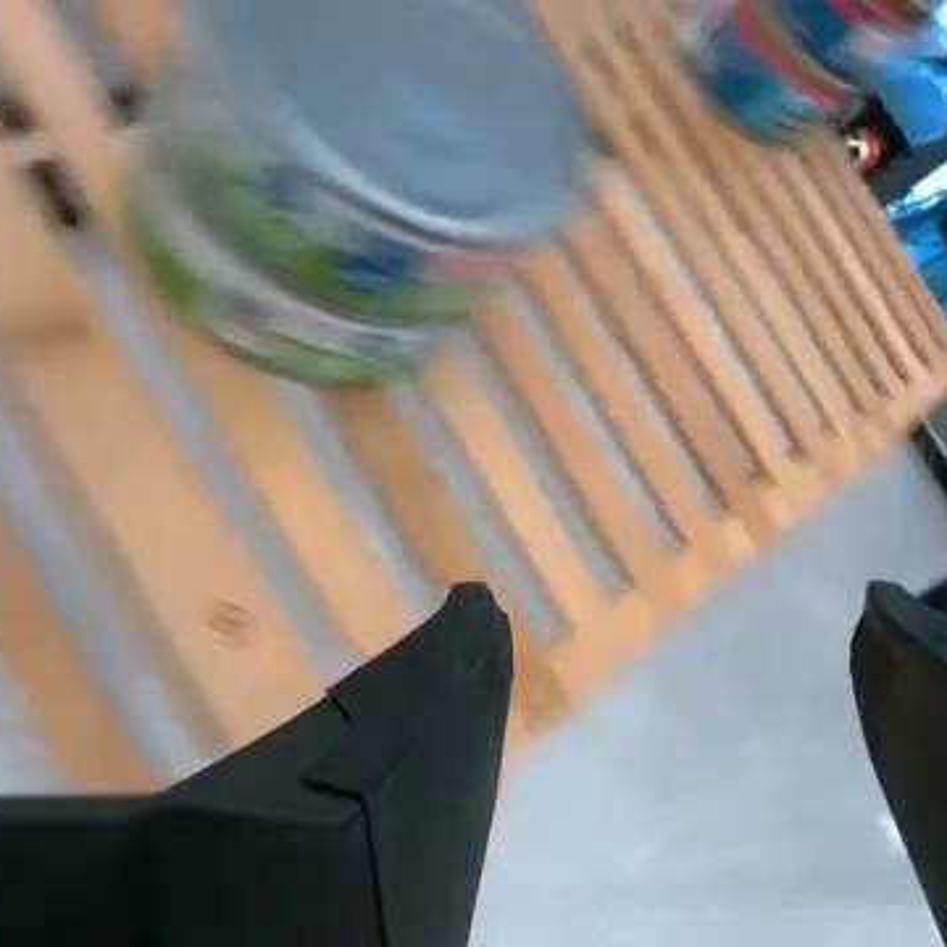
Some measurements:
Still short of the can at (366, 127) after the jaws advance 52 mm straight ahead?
yes
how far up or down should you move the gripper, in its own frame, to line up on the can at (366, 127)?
63 mm up
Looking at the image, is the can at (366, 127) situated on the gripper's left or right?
left
